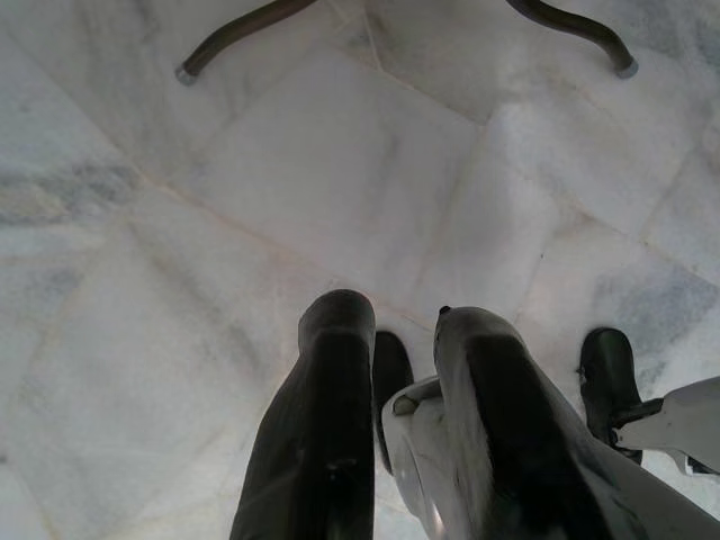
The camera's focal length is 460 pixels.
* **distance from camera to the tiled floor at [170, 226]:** 24.3 in.
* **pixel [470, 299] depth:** 24.6 in.
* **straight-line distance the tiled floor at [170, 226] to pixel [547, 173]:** 20.9 in.
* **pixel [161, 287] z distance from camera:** 24.2 in.
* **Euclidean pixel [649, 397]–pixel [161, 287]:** 27.3 in.
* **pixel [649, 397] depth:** 24.7 in.
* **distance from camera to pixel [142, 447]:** 23.8 in.
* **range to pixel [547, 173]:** 25.1 in.
